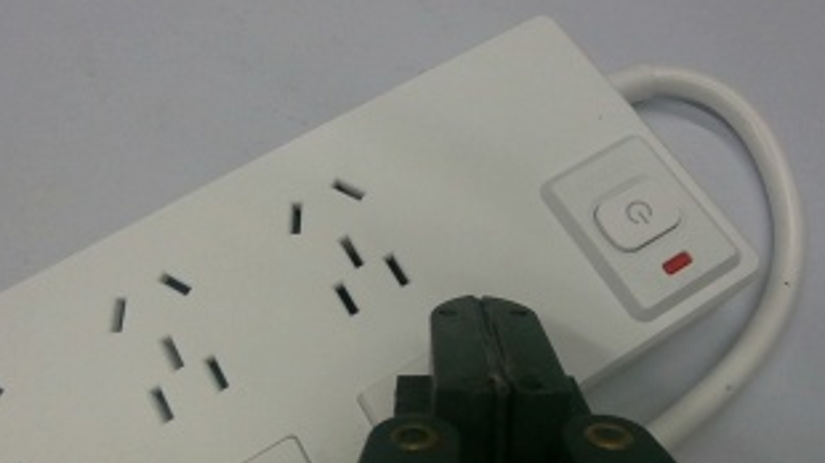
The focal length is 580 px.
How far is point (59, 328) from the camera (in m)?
0.126
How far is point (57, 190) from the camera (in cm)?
16.6
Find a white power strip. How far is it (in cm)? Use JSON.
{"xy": [147, 395], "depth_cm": 12.1}
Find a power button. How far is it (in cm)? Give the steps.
Position in the image: (637, 208)
Edges: (621, 187), (651, 237)
Apparent size = √((651 − 621)² + (237 − 187)²) = 58 px
Actual size ≈ 1.3 cm
Distance from the camera = focal length × actual size ÷ apparent size = 580 × 1.3 ÷ 58 = 13.0 cm
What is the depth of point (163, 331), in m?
0.125
